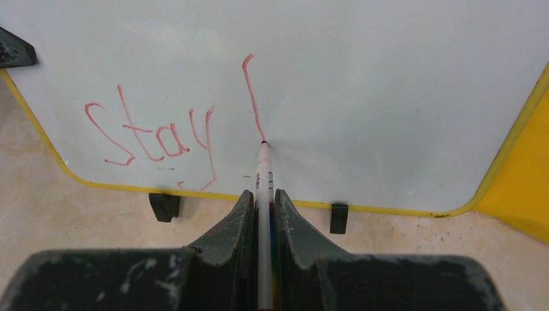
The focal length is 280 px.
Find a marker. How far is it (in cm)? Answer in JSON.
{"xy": [263, 181], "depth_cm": 15.2}
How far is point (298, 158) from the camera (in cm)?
20.8
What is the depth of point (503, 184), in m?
0.215
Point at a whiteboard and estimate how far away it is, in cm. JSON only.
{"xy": [392, 82], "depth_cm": 16.3}
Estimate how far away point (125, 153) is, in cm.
23.1
